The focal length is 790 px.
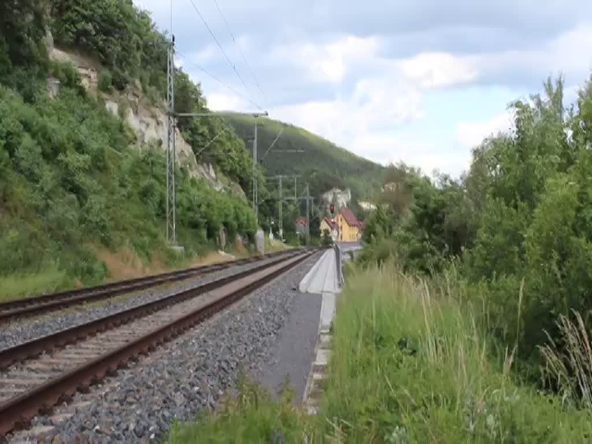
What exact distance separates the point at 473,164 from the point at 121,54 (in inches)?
1702

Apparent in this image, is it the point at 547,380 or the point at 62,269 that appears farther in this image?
the point at 62,269

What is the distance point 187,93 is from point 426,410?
236ft

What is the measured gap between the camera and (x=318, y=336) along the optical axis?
13.8m

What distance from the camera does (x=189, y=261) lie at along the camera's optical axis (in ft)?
140

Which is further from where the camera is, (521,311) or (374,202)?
(374,202)

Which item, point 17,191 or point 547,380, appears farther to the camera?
point 17,191

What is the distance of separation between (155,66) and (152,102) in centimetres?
990

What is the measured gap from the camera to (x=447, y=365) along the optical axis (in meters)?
6.66

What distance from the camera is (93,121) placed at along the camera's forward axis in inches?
1751

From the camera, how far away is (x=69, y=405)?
8.22 meters

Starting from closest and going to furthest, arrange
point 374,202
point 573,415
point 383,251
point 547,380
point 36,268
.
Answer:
point 573,415, point 547,380, point 36,268, point 383,251, point 374,202

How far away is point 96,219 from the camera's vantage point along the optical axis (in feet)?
101

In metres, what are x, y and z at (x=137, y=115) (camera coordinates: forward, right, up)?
(57.72, -11.66, 7.84)

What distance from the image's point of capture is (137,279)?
27.5 m

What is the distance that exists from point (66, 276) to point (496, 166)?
614 inches

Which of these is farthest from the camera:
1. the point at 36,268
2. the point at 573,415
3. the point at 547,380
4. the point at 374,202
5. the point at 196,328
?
the point at 374,202

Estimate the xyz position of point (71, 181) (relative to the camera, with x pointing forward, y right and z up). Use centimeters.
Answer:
(3109, -889, 161)

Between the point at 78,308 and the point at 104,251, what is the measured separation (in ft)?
42.2

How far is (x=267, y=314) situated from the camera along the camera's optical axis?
18125 mm

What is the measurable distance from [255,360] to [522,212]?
4515 millimetres

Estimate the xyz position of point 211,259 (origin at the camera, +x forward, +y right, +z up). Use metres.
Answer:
(48.50, -5.23, -2.34)

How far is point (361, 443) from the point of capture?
5.09m
